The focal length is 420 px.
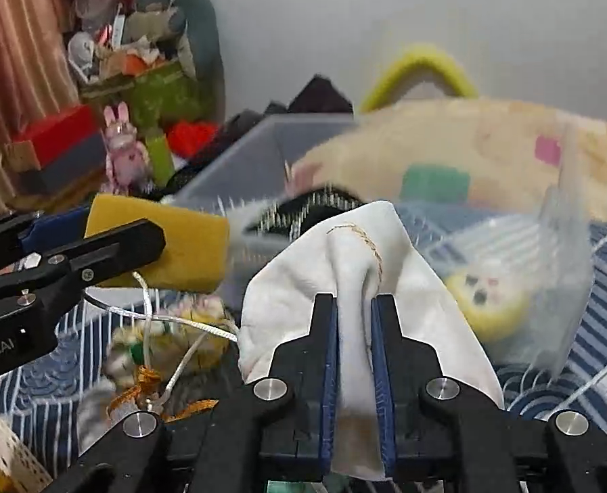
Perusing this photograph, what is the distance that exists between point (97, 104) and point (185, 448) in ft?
6.017

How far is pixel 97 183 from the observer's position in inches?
45.04

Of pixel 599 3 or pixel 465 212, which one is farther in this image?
pixel 599 3

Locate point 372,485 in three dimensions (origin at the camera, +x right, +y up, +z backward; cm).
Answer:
(3.0, -11.5, -17.5)

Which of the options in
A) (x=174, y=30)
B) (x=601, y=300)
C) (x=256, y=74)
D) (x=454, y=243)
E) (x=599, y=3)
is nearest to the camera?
(x=601, y=300)

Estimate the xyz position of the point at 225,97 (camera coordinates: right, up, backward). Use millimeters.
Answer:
(-382, 694, -1864)

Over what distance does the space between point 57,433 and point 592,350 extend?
33.6 cm

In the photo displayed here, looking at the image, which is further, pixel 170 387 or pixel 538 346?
pixel 170 387

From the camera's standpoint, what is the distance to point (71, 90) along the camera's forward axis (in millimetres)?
1569

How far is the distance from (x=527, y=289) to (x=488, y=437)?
11.6 cm

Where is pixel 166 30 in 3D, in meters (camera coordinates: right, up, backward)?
(-0.598, 0.884, -1.526)

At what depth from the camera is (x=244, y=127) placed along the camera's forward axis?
1.070 m

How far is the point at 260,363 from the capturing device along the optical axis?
0.114 meters

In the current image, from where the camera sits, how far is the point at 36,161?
97.7 cm

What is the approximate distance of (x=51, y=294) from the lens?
0.123 meters

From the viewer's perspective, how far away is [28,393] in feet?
0.853

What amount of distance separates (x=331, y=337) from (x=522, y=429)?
50 mm

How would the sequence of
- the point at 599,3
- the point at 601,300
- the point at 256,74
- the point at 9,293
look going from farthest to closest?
1. the point at 256,74
2. the point at 599,3
3. the point at 601,300
4. the point at 9,293

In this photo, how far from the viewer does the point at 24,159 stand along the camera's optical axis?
99.2cm

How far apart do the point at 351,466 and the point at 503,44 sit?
1.538 m

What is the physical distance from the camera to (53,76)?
148.9cm

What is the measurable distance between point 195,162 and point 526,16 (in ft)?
3.921
